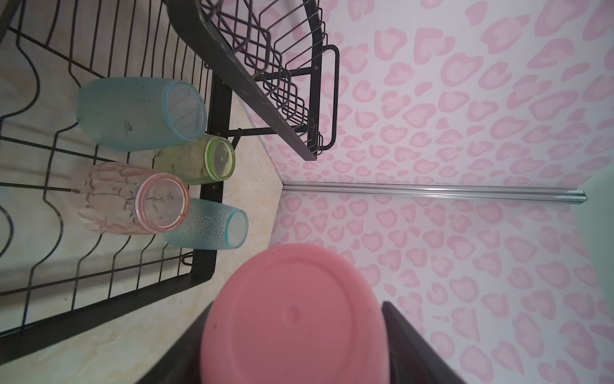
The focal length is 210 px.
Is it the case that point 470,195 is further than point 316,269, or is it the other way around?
point 470,195

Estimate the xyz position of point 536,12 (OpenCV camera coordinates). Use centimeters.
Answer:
(40.0, -28.2, 36.1)

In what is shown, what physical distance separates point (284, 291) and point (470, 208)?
0.87 meters

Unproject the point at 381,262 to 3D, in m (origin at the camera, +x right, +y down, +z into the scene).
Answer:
(0.269, 0.221, 0.707)

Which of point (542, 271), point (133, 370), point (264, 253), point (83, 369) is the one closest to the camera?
point (264, 253)

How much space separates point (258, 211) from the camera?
0.69 meters

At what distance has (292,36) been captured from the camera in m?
0.45

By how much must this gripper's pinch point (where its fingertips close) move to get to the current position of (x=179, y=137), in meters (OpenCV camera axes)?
(-0.127, -0.104, 0.132)

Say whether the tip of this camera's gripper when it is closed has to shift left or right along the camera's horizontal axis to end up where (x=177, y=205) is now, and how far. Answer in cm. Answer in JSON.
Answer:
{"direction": "left", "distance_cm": 14.5}

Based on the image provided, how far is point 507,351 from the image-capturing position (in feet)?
1.77

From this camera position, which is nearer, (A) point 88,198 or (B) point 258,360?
(B) point 258,360

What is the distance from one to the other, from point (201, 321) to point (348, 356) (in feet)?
0.18

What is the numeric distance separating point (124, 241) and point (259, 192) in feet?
1.38

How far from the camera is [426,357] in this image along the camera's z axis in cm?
6.4

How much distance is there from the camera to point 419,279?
0.66 meters

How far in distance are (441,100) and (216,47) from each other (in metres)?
0.57

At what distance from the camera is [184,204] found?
263 millimetres

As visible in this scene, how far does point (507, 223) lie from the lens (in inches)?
26.49

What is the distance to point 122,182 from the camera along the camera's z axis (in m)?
0.22

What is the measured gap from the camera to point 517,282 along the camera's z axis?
60.0cm

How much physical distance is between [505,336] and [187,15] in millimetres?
856

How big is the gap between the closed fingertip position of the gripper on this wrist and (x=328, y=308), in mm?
31

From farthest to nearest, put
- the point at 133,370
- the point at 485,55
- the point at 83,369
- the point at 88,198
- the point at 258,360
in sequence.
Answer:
1. the point at 485,55
2. the point at 133,370
3. the point at 83,369
4. the point at 88,198
5. the point at 258,360

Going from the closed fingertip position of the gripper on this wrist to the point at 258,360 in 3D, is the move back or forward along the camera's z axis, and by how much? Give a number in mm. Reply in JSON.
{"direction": "back", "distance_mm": 35}

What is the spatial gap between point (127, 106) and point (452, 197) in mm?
888

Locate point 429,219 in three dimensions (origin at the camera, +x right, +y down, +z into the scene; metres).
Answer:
(0.446, 0.090, 0.734)

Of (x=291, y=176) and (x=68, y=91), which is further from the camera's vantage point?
(x=291, y=176)
